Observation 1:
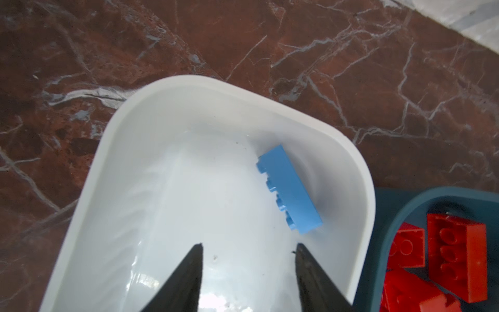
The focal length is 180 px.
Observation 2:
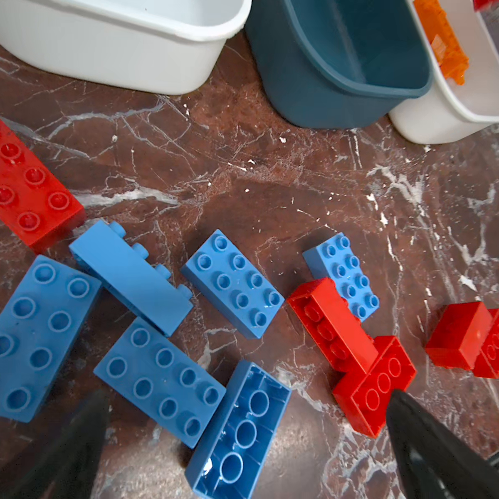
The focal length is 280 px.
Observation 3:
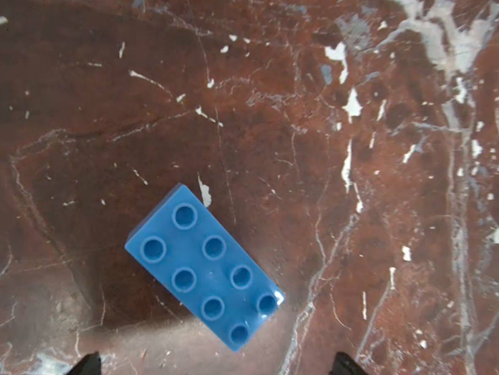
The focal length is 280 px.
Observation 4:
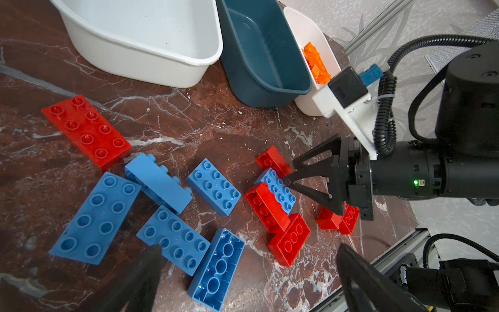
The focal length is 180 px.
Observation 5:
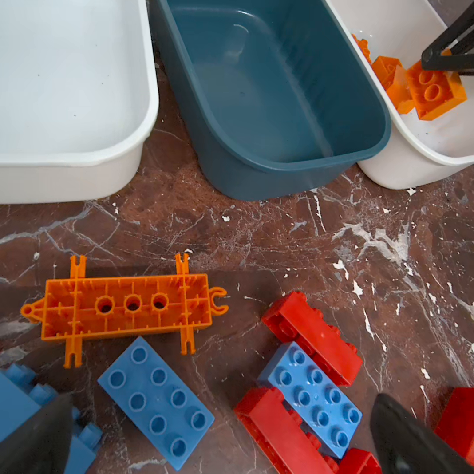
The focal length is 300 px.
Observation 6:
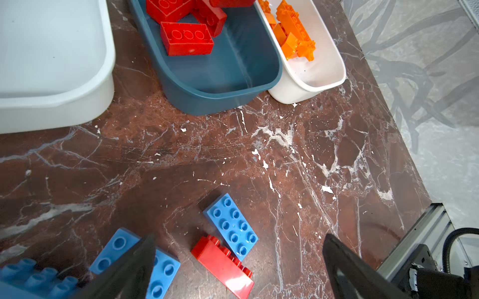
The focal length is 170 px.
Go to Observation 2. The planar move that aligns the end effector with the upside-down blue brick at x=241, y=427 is 0 inches to the left and 3 inches down.
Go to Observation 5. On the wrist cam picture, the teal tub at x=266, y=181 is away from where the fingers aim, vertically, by 1 inch up.
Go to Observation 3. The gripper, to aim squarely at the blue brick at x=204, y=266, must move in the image up.
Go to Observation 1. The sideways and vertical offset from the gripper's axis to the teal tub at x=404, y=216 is 4 inches to the right and 0 inches up.
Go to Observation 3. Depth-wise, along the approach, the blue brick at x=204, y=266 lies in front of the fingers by 1 inch.
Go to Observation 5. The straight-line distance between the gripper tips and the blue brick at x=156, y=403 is 4 inches.
